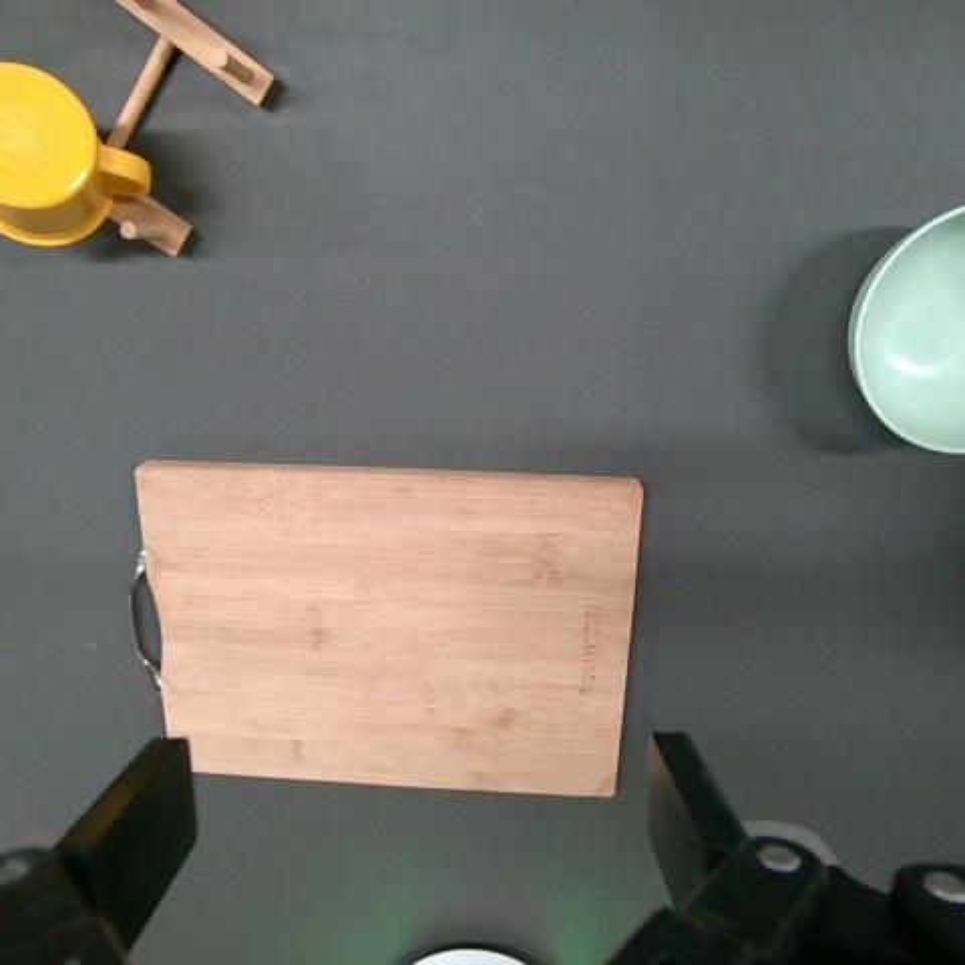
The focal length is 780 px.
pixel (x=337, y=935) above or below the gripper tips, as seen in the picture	Below
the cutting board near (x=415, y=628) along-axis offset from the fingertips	36.2 cm
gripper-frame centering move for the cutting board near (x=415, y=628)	Left: 2.9 cm, down: 6.3 cm
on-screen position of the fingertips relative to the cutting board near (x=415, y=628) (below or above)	Below
